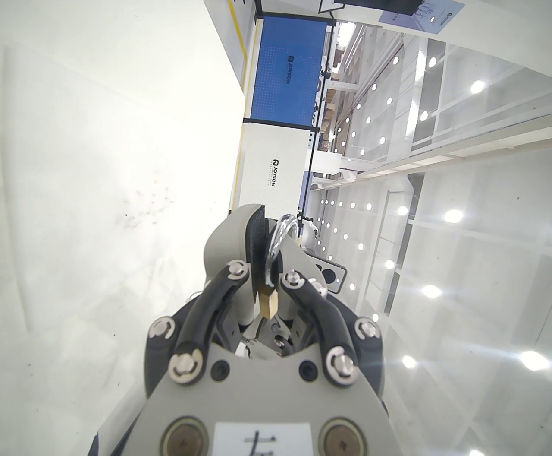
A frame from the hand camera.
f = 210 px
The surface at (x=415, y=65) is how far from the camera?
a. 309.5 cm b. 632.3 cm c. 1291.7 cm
b
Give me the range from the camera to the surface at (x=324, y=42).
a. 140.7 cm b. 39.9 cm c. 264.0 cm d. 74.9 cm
c
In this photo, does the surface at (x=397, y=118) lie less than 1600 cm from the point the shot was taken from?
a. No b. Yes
b
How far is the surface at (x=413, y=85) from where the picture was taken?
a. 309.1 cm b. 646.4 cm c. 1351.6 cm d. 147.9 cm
b
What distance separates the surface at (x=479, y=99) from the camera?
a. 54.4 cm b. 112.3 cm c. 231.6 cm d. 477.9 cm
d
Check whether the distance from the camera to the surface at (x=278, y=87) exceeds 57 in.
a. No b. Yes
b
